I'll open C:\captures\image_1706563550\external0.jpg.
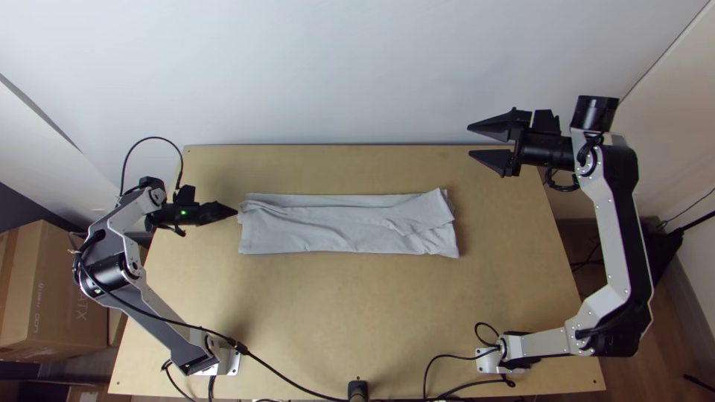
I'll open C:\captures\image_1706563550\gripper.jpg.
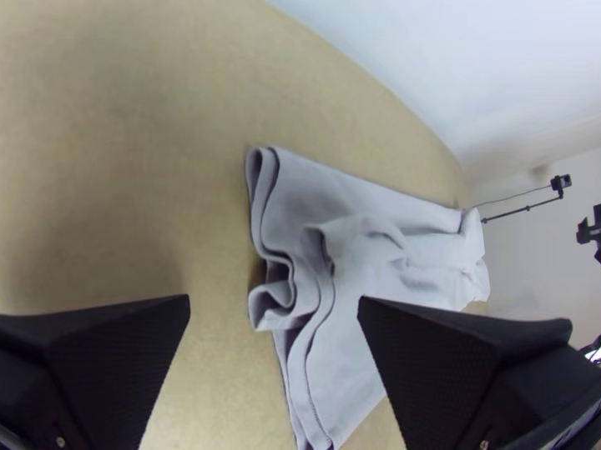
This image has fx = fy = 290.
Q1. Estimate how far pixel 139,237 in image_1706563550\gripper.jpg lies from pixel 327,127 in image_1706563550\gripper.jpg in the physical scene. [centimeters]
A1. 19.6 cm

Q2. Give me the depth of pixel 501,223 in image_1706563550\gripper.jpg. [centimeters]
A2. 151.1 cm

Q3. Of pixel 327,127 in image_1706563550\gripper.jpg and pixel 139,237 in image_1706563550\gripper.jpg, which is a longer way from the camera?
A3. pixel 327,127 in image_1706563550\gripper.jpg

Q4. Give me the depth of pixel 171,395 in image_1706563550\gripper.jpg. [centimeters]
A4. 10.4 cm

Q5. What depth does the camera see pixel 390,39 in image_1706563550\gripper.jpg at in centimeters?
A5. 35.3 cm

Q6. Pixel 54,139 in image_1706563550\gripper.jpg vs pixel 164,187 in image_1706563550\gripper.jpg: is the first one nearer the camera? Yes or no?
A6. yes

